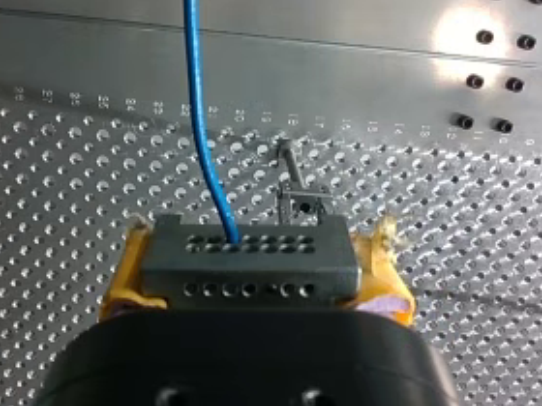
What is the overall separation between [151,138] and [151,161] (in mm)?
18

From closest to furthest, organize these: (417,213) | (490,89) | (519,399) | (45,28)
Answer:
(45,28)
(490,89)
(417,213)
(519,399)

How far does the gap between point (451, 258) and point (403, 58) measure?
0.552 ft

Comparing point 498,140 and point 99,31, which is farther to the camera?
point 498,140

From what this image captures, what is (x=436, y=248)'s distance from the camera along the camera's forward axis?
479 mm

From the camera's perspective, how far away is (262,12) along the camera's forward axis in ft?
1.332

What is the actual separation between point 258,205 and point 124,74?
0.460ft

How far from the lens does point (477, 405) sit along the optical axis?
0.537 meters

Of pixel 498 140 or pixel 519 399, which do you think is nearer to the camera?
pixel 498 140

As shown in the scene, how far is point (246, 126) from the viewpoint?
0.434 m

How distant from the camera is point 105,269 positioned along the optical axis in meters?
0.468

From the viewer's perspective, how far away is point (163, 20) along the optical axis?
40.4 cm

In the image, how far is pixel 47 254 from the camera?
0.462m

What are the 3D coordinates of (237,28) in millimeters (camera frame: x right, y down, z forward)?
(-24, -123, 409)

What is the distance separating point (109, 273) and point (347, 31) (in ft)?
0.867

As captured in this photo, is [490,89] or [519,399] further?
[519,399]

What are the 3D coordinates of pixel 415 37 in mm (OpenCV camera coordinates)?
(102, -117, 418)

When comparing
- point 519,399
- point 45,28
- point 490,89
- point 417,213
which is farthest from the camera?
point 519,399

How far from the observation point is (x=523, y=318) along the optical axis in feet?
1.656

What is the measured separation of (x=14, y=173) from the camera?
436mm

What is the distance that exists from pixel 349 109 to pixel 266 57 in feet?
0.238

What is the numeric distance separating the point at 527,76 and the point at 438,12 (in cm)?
8.3

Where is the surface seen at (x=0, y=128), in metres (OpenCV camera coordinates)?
(-0.200, -0.055, 0.424)
